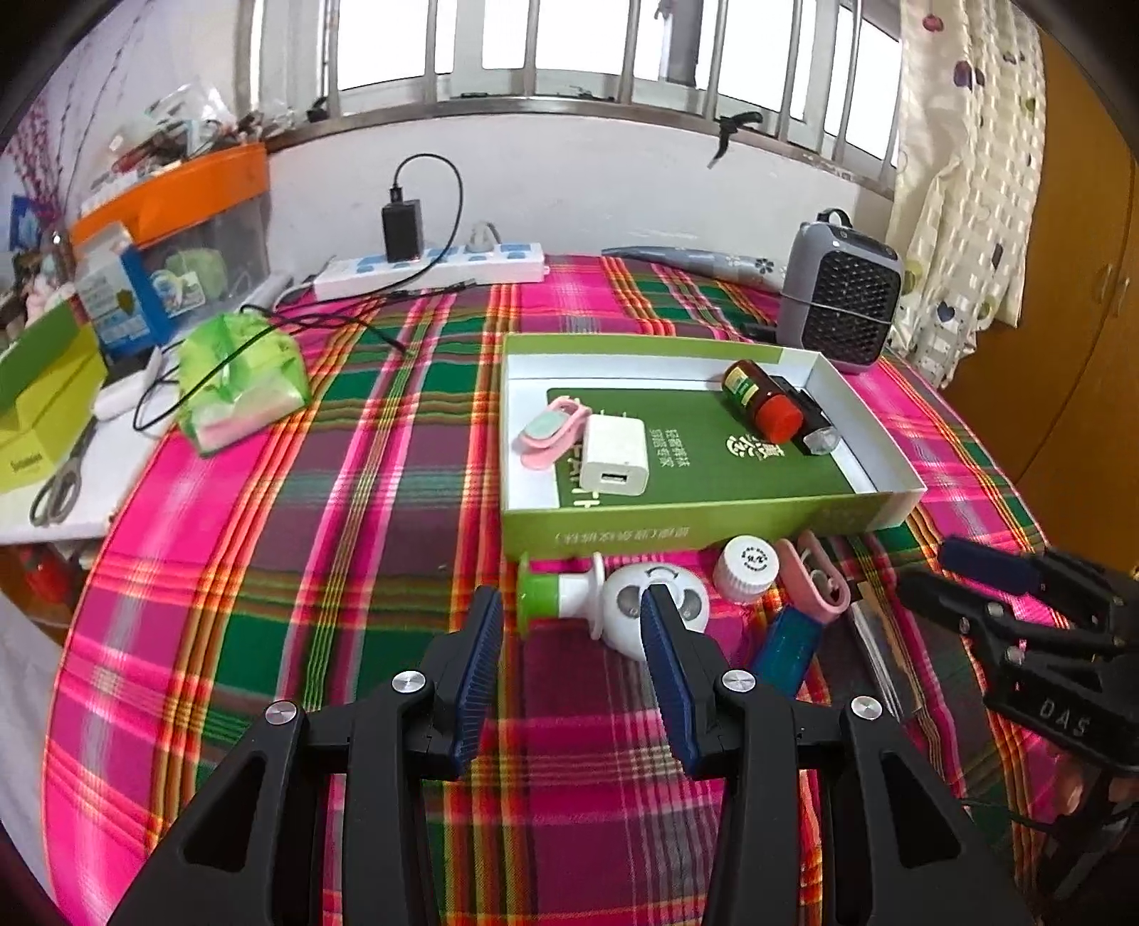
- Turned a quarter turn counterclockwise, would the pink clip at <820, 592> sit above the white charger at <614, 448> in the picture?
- yes
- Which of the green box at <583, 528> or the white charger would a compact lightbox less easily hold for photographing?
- the green box
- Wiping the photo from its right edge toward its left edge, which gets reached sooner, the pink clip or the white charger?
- the pink clip
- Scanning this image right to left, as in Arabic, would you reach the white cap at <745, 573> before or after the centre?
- before
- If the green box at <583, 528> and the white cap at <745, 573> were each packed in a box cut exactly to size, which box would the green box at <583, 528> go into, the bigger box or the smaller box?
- the bigger box
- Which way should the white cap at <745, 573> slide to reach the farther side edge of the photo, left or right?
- left
